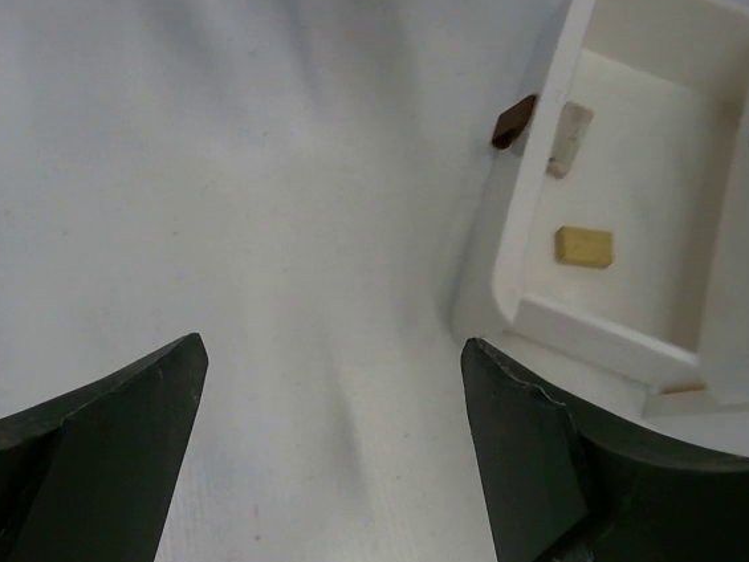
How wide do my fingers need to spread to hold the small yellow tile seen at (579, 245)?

2.4 cm

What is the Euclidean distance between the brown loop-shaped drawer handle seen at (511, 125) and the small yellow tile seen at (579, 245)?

8.8 cm

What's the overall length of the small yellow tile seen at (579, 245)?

3.6 cm

